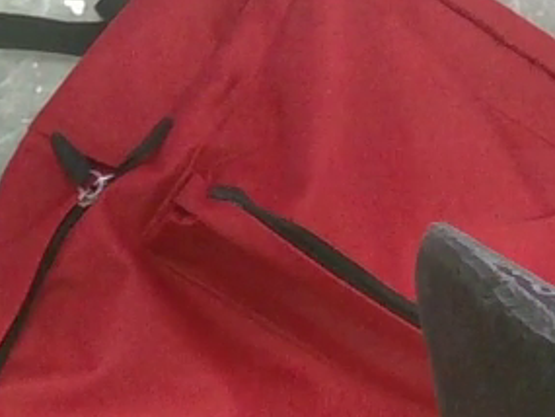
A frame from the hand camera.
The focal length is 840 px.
Looking at this photo, is the point at <509, 361> farther from the camera than the point at <78, 412>? True or false?
Answer:
false
Which is at less depth: the point at <162, 246> or the point at <174, 32>?
Answer:
point at <162, 246>
Is the point at <388, 143> farther from the camera than the point at <503, 14>? True or false?
Answer:
false
The point at <388, 135> is how far from the camera (cm)?
Answer:
39.7
If I drew a straight line from the point at <503, 14> to the point at <162, 246>, how long would it be (cm)?
Answer:
25.8
